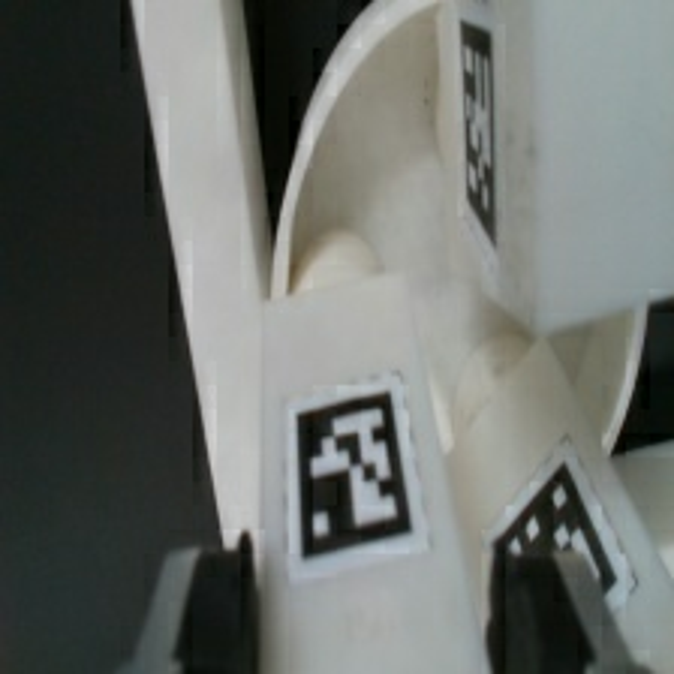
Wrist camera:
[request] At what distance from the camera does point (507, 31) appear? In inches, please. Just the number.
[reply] 2.6
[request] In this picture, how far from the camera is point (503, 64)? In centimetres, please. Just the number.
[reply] 6.9
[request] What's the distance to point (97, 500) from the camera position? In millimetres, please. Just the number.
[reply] 172
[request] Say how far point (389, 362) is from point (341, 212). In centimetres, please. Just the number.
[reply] 6.0
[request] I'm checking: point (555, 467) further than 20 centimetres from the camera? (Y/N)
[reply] N
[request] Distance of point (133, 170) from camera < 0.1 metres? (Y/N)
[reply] N
